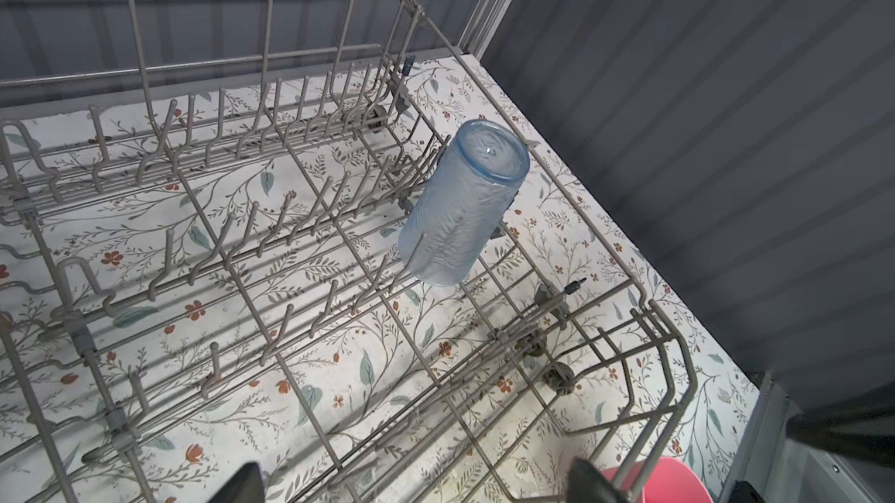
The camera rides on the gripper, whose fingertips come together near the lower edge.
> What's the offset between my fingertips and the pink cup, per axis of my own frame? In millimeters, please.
Right 236 millimeters / down 254 millimeters / forward 160 millimeters
